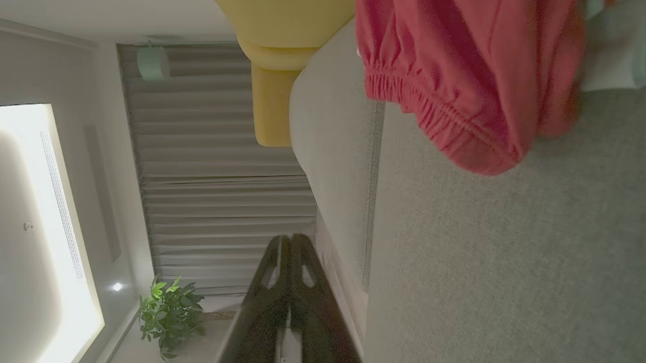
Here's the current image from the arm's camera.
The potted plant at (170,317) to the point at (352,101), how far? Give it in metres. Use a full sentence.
Taking depth into account, the potted plant at (170,317) and the point at (352,101) are 3.31 meters apart.

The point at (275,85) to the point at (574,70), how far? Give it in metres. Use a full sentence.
Taking depth into account, the point at (275,85) and the point at (574,70) are 2.77 meters apart.

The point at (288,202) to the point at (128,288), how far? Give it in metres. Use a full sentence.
Taking depth into account, the point at (288,202) and the point at (128,288) are 2.26 meters apart.

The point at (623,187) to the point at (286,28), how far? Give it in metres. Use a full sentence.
Taking depth into account, the point at (623,187) and the point at (286,28) are 1.06 meters apart.

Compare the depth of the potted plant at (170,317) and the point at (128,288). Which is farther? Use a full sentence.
Of the pair the potted plant at (170,317) and the point at (128,288), the one farther out is the point at (128,288).

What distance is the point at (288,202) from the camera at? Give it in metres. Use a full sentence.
In this image, the depth of the point at (288,202) is roughly 3.88 meters.

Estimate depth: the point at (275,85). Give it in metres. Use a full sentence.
The point at (275,85) appears at a camera distance of 2.76 meters.

